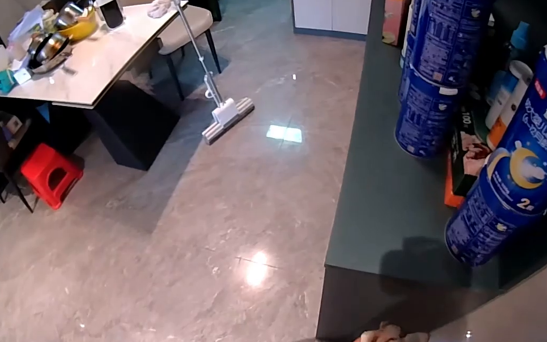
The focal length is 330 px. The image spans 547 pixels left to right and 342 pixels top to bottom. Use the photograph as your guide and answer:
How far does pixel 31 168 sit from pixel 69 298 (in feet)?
2.62

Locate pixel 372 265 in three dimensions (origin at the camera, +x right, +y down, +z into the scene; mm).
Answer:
(142, 136, 441)

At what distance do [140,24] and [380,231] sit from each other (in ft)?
4.63

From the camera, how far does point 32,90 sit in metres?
1.25

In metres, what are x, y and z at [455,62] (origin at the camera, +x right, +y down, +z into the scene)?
(0.244, -0.146, 0.372)

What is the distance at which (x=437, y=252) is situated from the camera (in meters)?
0.46

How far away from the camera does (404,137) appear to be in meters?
0.53

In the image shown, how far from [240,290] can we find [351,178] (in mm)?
1001

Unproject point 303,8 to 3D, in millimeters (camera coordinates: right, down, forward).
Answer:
(215, -1192, 2187)

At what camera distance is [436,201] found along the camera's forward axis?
1.600 feet

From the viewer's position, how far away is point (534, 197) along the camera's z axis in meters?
0.26

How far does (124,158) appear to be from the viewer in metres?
1.84

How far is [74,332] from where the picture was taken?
3.967ft

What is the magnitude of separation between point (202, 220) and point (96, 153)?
930mm

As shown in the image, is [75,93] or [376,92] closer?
[376,92]

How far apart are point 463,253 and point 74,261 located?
173.2cm

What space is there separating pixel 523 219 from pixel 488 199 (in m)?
0.05

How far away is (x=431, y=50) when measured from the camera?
38.4 centimetres

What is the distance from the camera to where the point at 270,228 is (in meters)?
1.48
